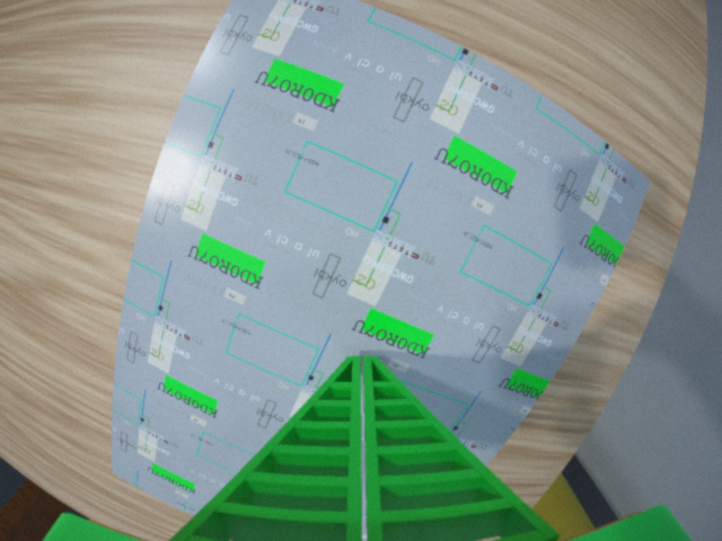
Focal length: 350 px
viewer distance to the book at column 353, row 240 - 110 mm
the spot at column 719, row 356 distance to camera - 289 mm
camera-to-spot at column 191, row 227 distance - 108 mm
